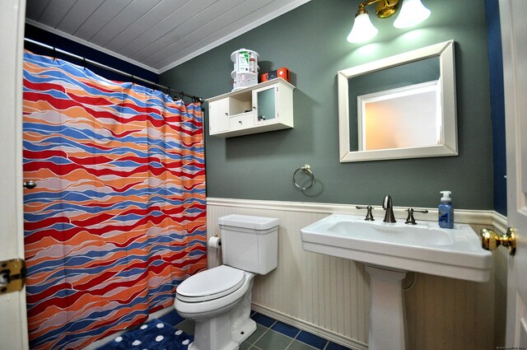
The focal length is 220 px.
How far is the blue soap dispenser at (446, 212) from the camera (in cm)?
106.7
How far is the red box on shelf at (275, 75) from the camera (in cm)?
161.0
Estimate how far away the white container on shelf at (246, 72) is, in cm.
167.0
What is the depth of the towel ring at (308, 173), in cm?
158.7
